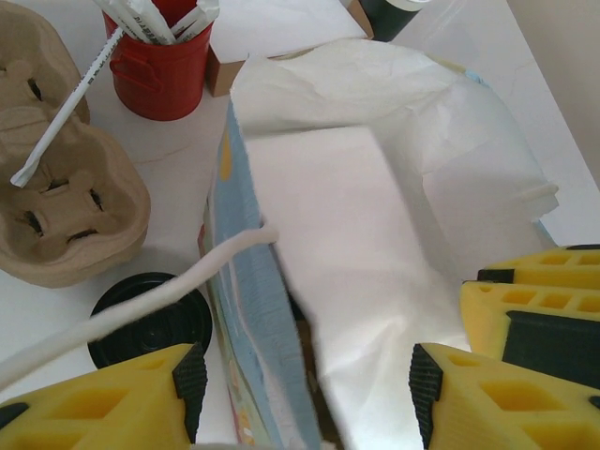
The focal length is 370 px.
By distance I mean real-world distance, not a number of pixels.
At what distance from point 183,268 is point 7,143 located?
16.8cm

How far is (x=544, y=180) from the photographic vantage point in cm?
17.0

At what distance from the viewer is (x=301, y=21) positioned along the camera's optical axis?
434 mm

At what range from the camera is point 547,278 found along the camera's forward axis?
0.143 meters

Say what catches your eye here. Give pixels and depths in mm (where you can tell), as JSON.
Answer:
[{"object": "round black lid", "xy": [151, 323], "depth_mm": 295}, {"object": "pale rope handle", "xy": [142, 304]}, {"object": "moulded cardboard cup carrier", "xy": [56, 187], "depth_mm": 288}]

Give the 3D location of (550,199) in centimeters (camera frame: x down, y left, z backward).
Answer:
(-1.2, -11.5, -16.8)

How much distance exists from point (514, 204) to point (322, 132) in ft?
0.342

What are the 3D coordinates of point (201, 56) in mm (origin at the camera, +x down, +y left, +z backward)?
(-153, 91, -335)

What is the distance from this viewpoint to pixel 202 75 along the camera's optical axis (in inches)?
14.59

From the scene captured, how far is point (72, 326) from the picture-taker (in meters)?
0.307

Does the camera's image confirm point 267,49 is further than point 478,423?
Yes

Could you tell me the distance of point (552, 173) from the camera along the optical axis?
58.0cm

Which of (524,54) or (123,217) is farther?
(524,54)

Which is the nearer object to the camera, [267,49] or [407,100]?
[407,100]

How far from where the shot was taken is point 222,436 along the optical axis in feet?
1.065

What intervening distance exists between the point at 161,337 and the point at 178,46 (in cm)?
23.5

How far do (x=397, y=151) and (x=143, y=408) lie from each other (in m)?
0.195

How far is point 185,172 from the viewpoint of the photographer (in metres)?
0.384
